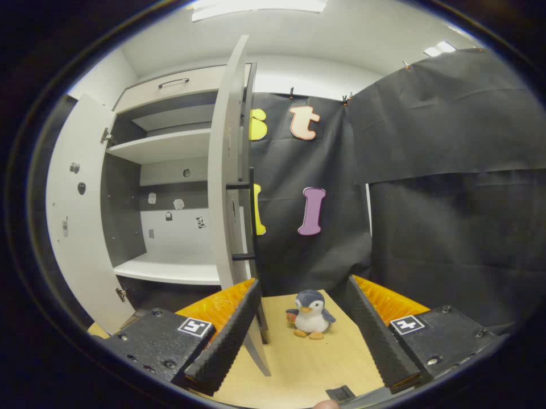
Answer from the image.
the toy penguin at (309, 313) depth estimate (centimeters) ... 54
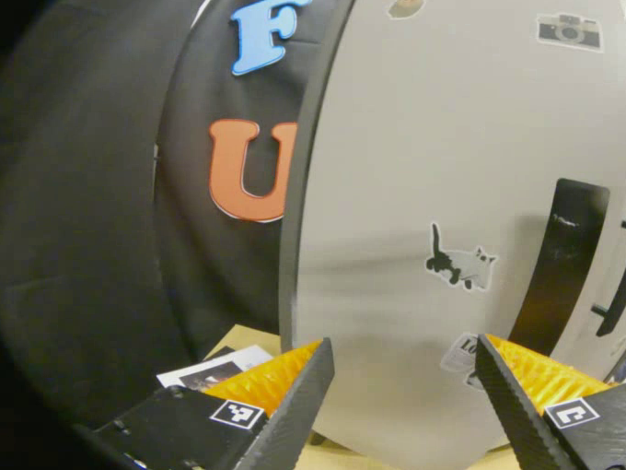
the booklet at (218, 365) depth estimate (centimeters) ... 55
